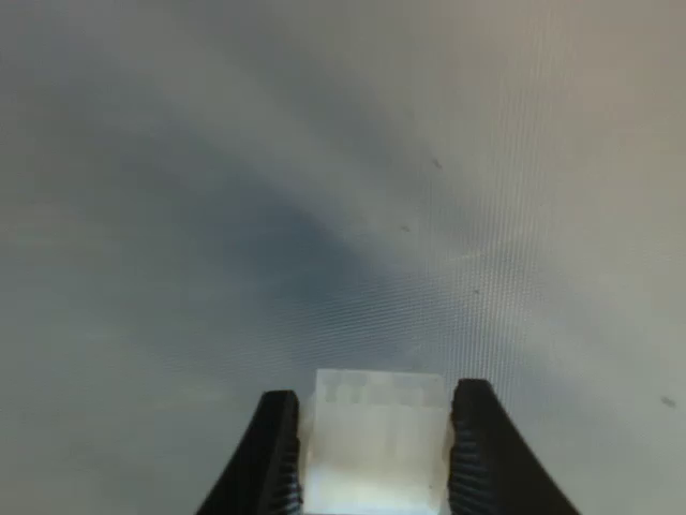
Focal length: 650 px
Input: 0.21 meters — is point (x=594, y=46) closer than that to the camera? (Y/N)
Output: Y
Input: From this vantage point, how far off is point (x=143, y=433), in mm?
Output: 144 millimeters from the camera.
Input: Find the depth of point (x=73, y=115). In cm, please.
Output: The depth is 11.1 centimeters.
